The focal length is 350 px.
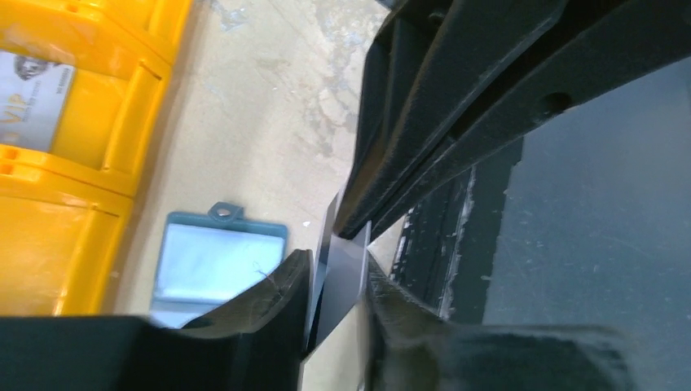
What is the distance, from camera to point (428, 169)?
10.7 centimetres

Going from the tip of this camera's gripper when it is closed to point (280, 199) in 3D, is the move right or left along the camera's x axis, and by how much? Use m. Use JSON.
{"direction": "left", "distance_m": 0.060}

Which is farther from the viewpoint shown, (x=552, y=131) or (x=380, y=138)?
(x=552, y=131)

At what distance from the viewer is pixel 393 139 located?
106 mm

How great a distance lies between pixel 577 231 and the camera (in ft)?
1.415

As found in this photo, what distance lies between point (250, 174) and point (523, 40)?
0.288 metres

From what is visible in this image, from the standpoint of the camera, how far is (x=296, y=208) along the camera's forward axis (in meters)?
0.340

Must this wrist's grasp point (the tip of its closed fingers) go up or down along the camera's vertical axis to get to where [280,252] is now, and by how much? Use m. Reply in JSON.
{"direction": "down", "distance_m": 0.024}

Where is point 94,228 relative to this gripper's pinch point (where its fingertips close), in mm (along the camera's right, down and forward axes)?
(-175, -4, 98)

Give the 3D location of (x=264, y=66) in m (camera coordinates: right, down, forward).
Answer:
(-0.090, -0.138, 0.363)

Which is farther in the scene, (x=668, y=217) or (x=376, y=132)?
(x=668, y=217)

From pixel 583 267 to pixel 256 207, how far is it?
0.392 metres

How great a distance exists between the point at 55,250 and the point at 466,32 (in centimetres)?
33.0

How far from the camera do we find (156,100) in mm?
290

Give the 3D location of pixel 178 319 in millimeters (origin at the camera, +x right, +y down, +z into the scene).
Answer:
(-137, 96, 277)

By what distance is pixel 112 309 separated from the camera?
27.5cm

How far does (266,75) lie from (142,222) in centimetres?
18.6

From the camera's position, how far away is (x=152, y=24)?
0.286 meters

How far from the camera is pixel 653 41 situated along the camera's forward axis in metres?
0.073

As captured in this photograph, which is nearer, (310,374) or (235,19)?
(310,374)

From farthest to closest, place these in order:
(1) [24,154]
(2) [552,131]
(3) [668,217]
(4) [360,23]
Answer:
(3) [668,217]
(2) [552,131]
(4) [360,23]
(1) [24,154]

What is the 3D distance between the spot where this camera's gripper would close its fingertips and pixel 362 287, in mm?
30

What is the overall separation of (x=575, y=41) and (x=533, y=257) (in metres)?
0.378

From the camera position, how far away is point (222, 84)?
0.345 metres

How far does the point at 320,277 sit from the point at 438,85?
7.8cm

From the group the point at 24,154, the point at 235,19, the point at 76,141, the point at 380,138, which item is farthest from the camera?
the point at 235,19

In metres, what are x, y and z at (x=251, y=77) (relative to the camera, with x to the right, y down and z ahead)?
(-0.101, -0.123, 0.355)
